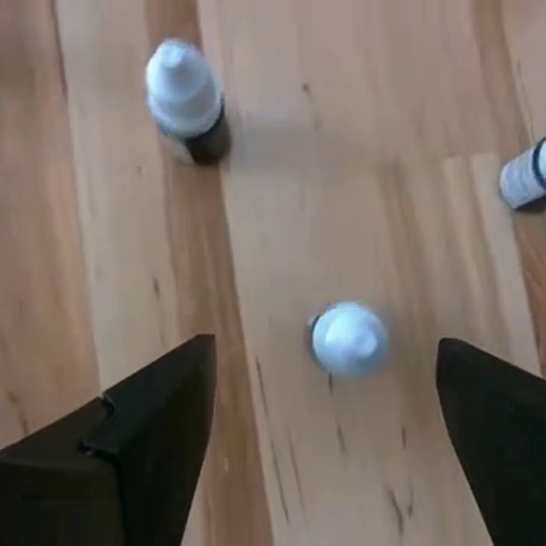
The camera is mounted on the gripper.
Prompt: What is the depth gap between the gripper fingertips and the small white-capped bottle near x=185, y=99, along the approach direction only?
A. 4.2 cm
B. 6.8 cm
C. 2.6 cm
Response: C. 2.6 cm

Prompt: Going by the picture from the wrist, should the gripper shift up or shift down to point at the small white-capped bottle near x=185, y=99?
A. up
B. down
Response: A. up

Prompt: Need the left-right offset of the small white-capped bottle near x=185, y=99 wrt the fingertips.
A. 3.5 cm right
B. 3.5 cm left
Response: B. 3.5 cm left

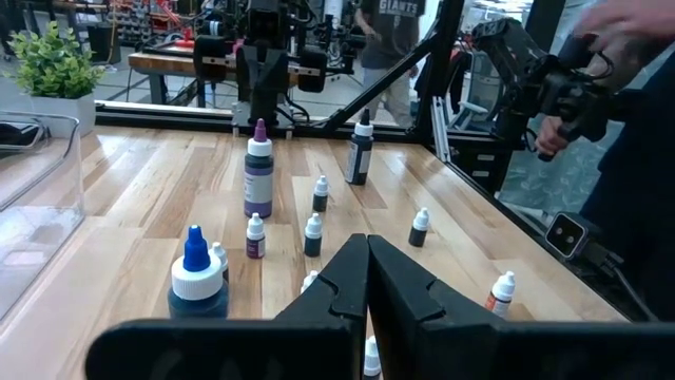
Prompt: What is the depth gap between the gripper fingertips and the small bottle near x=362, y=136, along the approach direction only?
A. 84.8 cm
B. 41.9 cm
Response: B. 41.9 cm

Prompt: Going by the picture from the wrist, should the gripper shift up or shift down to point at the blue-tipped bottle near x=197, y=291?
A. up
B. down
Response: B. down

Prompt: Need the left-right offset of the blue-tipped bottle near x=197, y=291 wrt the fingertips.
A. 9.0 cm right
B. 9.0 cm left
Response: B. 9.0 cm left

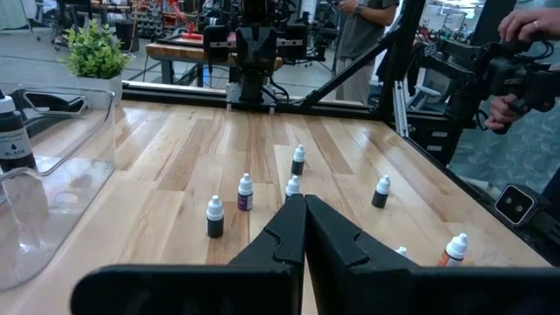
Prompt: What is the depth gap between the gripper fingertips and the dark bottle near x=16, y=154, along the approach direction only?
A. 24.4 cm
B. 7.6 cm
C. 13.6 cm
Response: A. 24.4 cm

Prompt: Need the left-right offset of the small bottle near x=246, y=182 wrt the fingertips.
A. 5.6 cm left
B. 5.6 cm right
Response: A. 5.6 cm left

